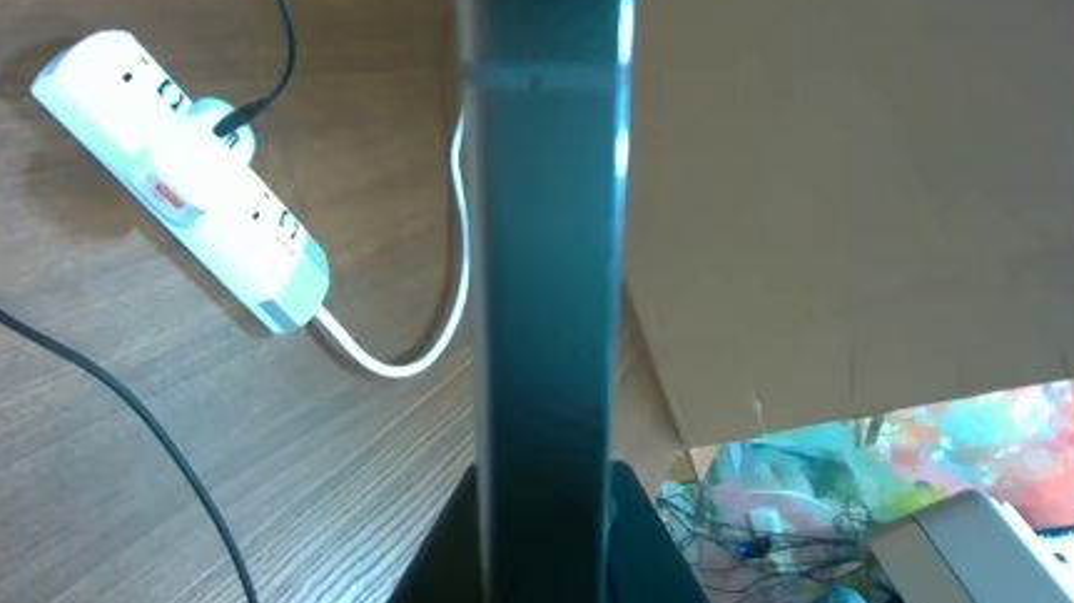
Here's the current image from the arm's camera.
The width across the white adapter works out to 7 cm.
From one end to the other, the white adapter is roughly 20 cm.
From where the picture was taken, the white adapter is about 43 cm away.
